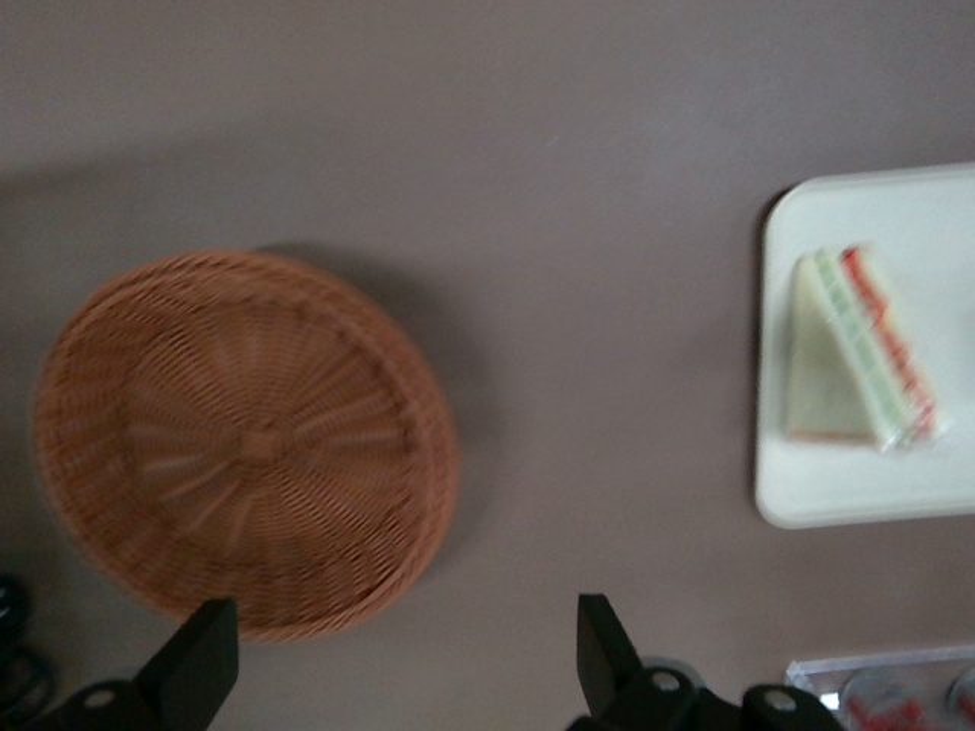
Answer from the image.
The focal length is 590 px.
Query: How far does the basket lie from the point of view of this shot in cm? Just the number.
Result: 45.1
Query: How far is the tray from me, looking through this camera in cm? Just the number.
Result: 47.2
Query: will need to grip the basket, how wide is it
(in cm) Just the number.
Result: 28.8
